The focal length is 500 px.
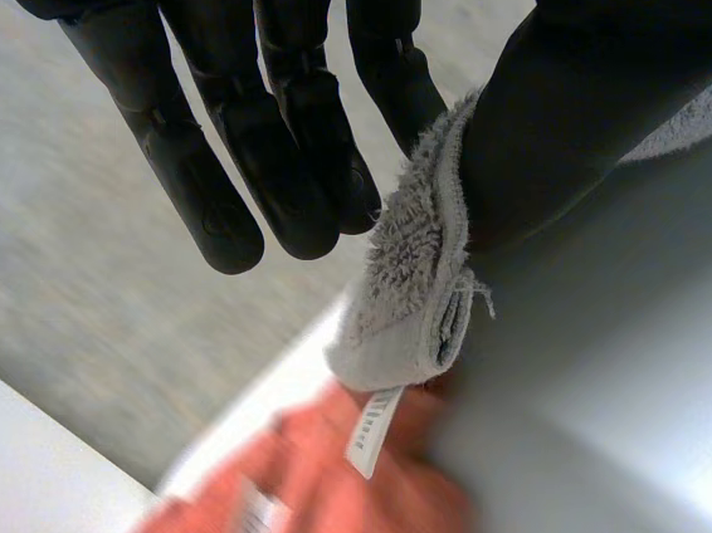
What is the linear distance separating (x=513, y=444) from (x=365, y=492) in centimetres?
7.2

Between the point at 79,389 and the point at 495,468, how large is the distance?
0.54m

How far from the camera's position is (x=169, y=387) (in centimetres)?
60.8

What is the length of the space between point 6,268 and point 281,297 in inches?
11.87

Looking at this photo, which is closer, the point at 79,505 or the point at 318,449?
the point at 318,449

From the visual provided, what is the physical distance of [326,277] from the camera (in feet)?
2.04

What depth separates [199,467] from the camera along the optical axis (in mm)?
540

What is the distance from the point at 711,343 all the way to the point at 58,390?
63.5cm

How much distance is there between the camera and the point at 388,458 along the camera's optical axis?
0.787ft

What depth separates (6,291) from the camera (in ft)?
1.80

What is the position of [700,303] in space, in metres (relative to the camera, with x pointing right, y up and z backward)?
(0.150, -0.016, -0.211)

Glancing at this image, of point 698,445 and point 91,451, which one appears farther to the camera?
point 91,451

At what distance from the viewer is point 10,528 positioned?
449 millimetres

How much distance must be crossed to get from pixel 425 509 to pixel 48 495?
0.46m

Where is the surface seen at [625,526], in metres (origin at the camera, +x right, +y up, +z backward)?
(0.093, -0.090, -0.168)

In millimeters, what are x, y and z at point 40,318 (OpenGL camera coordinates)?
(-357, -59, -561)

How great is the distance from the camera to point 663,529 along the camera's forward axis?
0.524 feet

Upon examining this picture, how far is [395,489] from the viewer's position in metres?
0.22

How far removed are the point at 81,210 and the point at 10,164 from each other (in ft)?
0.27

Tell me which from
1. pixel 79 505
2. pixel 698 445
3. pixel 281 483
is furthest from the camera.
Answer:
pixel 79 505

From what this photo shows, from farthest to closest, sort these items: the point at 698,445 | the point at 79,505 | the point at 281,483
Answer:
1. the point at 79,505
2. the point at 281,483
3. the point at 698,445

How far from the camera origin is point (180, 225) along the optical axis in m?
0.57

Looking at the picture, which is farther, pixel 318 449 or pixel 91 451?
pixel 91 451
